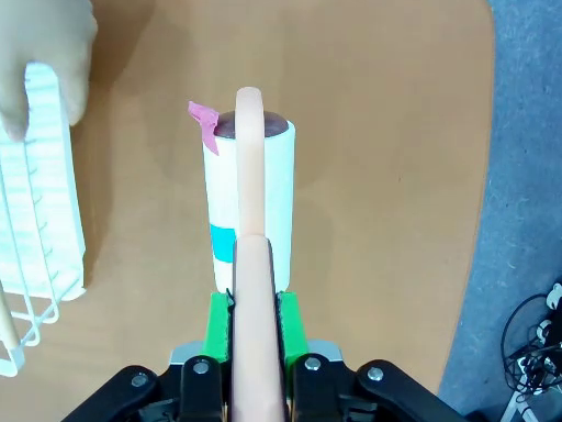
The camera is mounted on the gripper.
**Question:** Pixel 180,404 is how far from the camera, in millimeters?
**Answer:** about 91 millimeters

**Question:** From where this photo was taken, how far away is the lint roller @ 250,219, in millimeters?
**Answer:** about 175 millimeters

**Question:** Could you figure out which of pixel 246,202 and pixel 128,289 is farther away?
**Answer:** pixel 128,289

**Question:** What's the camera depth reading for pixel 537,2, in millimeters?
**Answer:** about 974 millimeters

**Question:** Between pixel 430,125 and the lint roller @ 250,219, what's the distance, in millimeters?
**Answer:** about 238 millimeters

